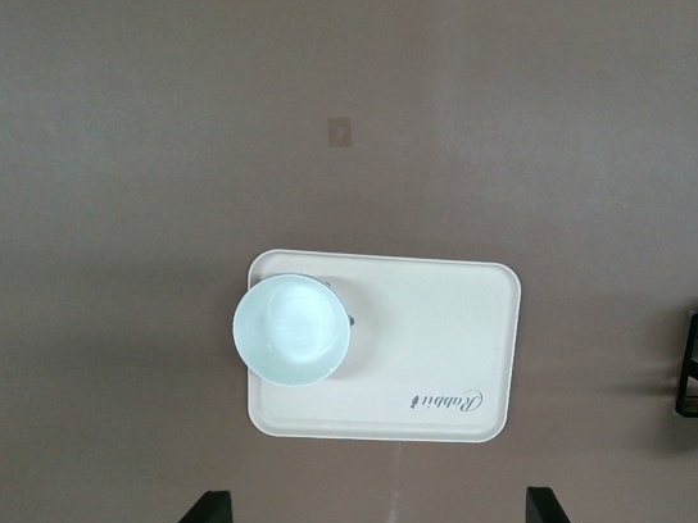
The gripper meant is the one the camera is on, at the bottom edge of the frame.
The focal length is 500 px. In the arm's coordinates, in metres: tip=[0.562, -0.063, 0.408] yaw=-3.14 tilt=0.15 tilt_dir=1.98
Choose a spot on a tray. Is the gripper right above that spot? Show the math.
Tray: pixel (436, 342)
Going straight down, the gripper lands at: (382, 284)
Offset right in the picture ≈ 0.062 m
Offset up in the picture ≈ -0.071 m
Picture right, in the arm's axes = (cos(yaw), sin(yaw)) = (cos(-3.14), sin(-3.14)) = (-1.000, -0.002)
Picture up, in the arm's axes = (-sin(yaw), cos(yaw)) = (0.002, -1.000)
Move = offset right × picture right + offset up × picture up = 0.062 × (-1.000, -0.002) + (-0.071) × (0.002, -1.000) = (-0.062, 0.071) m
Target = tip + move = (0.562, -0.063) + (-0.062, 0.071) = (0.500, 0.008) m
Distance to move = √((-0.062)² + 0.071²) = 0.094 m
Lined up (within 0.02 m)? 0.094 ≥ 0.02, so no
